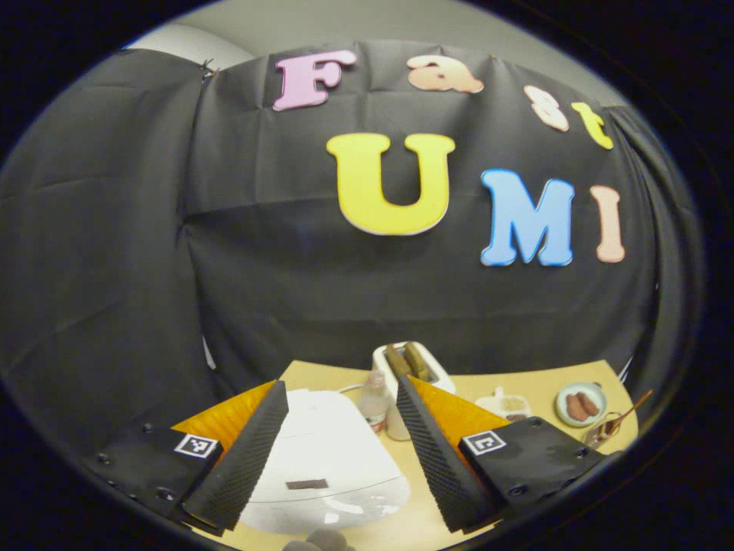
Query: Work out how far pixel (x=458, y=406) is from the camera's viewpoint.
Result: 10.3 centimetres
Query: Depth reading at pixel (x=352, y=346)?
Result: 78.1 centimetres
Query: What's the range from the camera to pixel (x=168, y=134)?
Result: 48.5 centimetres
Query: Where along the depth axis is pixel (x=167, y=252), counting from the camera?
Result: 58.9 centimetres
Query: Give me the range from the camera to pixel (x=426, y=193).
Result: 62.8 centimetres
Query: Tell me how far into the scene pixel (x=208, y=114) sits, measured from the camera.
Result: 56.7 centimetres
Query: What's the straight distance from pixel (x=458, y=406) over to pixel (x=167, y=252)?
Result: 85.8 centimetres
